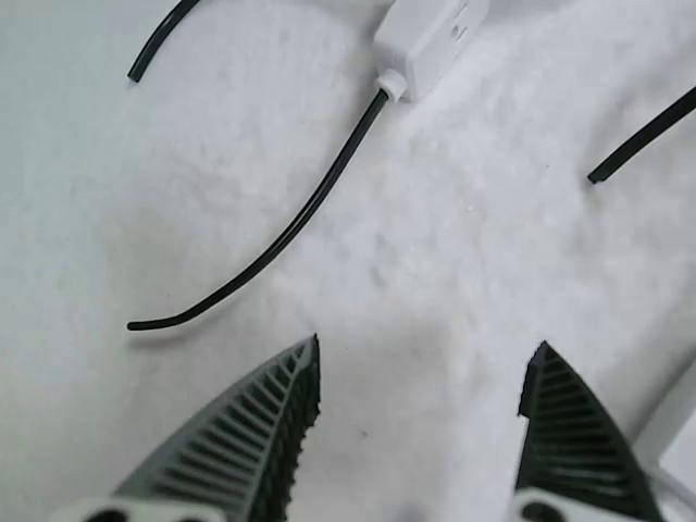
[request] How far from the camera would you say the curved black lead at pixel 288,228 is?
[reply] It's 0.156 metres away.
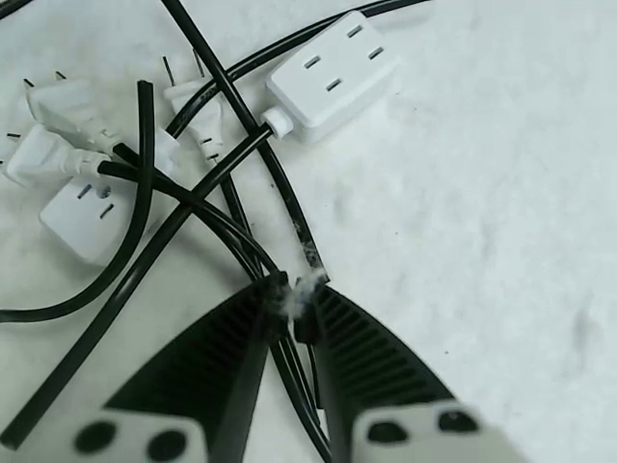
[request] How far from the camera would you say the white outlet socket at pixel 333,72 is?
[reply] It's 0.164 metres away.
